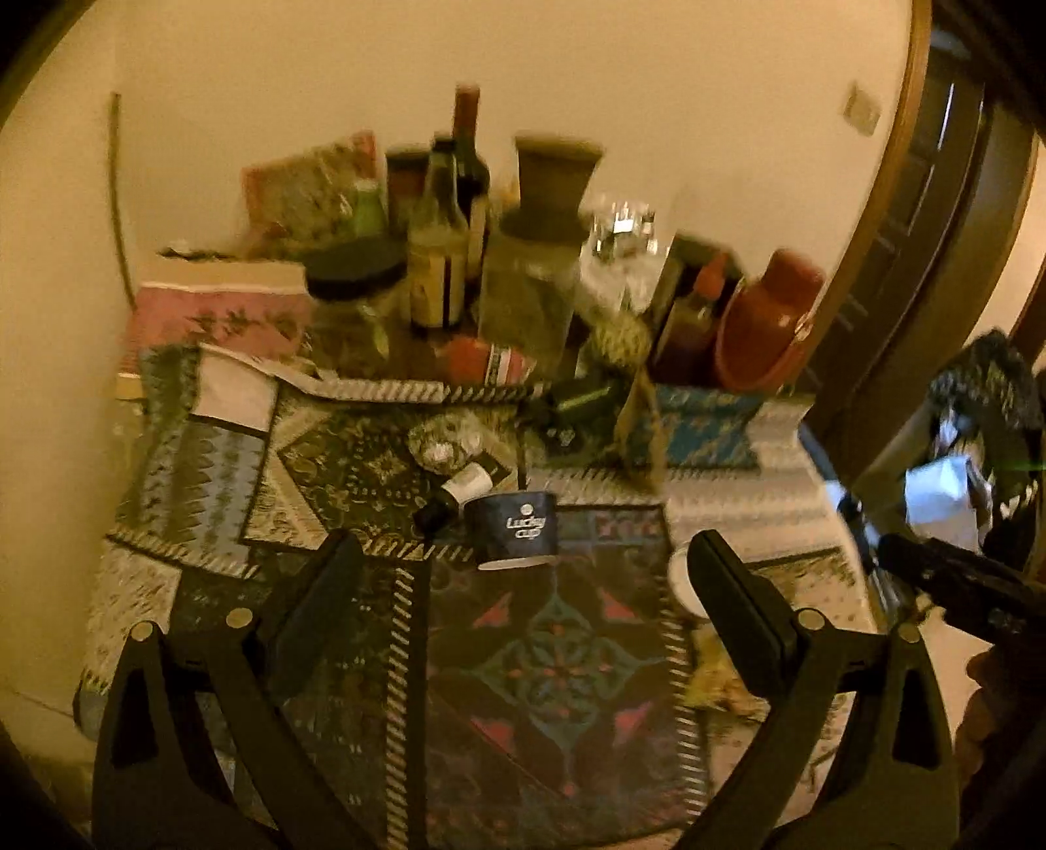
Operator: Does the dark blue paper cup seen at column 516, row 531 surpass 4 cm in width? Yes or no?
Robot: yes
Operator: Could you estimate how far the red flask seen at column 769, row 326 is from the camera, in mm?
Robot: approx. 351 mm
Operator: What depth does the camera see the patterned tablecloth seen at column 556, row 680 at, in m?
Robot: approx. 0.232 m
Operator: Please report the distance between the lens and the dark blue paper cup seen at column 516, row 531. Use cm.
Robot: approx. 24.8 cm
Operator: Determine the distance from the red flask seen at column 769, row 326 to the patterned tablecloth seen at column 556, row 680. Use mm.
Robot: approx. 378 mm
